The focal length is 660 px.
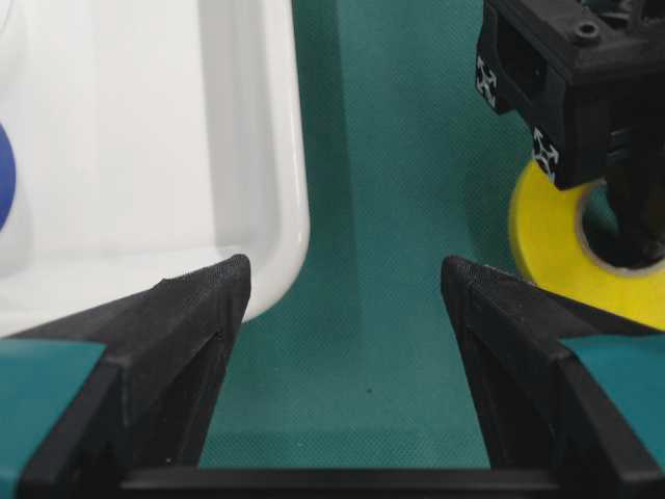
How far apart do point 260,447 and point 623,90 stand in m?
0.174

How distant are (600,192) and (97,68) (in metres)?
0.193

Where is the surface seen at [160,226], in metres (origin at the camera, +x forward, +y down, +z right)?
(0.252, -0.007, -0.061)

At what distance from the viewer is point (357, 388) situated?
0.797ft

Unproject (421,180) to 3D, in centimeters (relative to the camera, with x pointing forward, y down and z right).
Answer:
(24.4, -2.4, 3.7)

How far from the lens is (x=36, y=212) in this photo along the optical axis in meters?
0.257

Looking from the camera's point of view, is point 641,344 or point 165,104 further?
point 165,104

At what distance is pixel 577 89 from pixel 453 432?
0.459ft

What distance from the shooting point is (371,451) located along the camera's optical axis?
242 millimetres

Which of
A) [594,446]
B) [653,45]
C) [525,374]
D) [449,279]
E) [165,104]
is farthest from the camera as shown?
[165,104]

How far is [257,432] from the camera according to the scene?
0.809ft

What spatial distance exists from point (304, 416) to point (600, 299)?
111 millimetres

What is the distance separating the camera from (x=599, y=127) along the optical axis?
0.497 ft

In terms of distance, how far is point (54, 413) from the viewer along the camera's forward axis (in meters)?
0.091

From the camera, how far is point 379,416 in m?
0.242

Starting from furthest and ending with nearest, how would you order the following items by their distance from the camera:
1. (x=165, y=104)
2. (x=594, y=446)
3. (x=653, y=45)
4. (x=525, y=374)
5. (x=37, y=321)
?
(x=165, y=104)
(x=37, y=321)
(x=653, y=45)
(x=525, y=374)
(x=594, y=446)

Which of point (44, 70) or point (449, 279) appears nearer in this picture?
point (449, 279)

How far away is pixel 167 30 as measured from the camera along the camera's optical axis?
0.837 ft

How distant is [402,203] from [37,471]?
0.580 feet

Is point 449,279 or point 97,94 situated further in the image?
point 97,94

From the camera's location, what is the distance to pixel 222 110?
0.826ft

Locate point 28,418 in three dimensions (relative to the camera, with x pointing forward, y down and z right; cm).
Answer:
(9.1, 2.4, -4.0)

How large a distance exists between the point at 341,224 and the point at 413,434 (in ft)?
0.266
